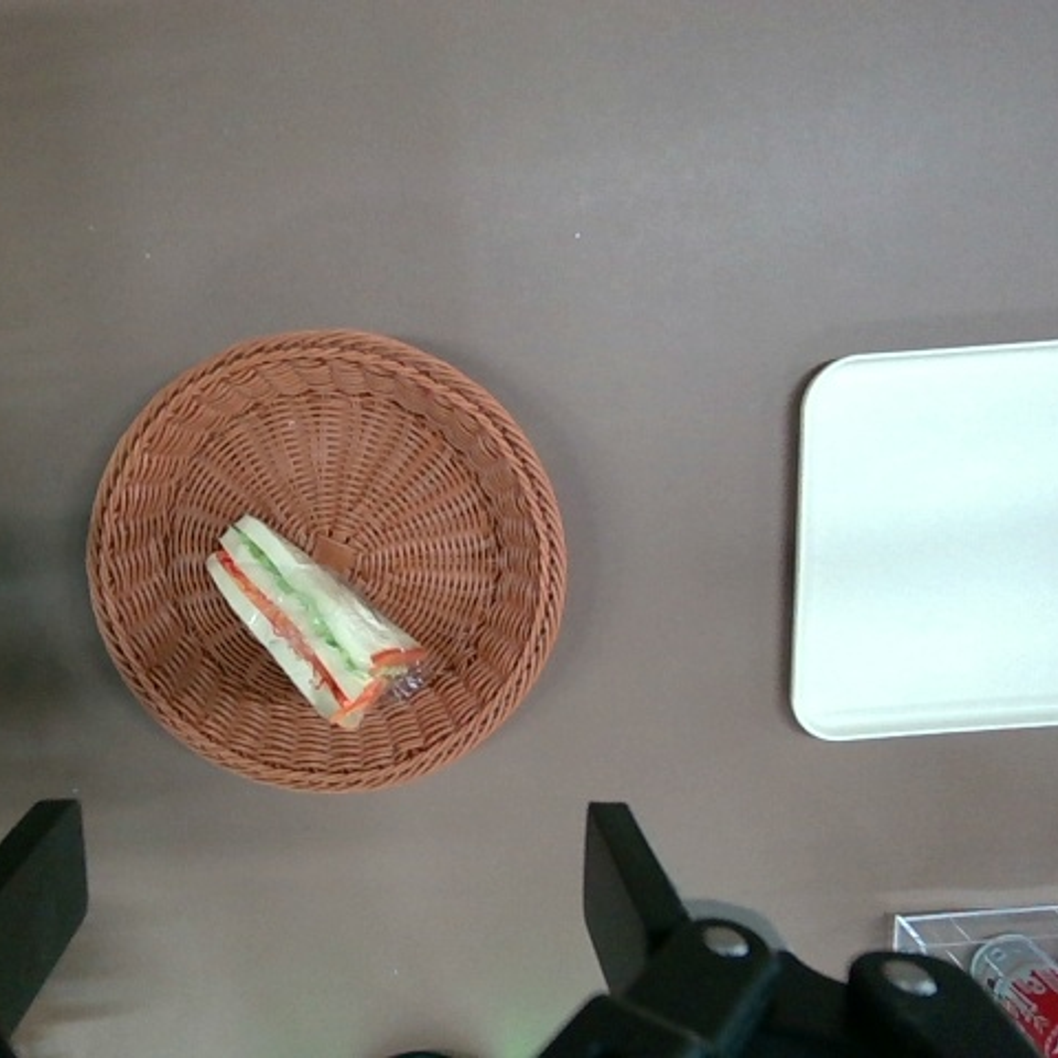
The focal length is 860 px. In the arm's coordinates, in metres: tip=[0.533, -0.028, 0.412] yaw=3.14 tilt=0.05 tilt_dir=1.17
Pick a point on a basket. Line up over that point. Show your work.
Basket: pixel (366, 450)
Going straight down, the gripper lands at: (393, 492)
Error right in the image ≈ -0.017 m
Error up in the image ≈ 0.027 m
Image right, in the arm's axes = (cos(yaw), sin(yaw)) = (cos(3.14), sin(3.14)) = (-1.000, 0.002)
Image up, in the arm's axes = (-sin(yaw), cos(yaw)) = (-0.002, -1.000)
Move = error right * image right + error up * image up = -0.017 * (-1.000, 0.002) + 0.027 * (-0.002, -1.000) = (0.017, -0.027) m
Target = tip + move = (0.533, -0.028) + (0.017, -0.027) = (0.550, -0.055) m
Length of the move = sqrt(0.017^2 + (-0.027)^2) = 0.032 m
Lined up before the move (within 0.02 m)? 0.032 >= 0.02, so no
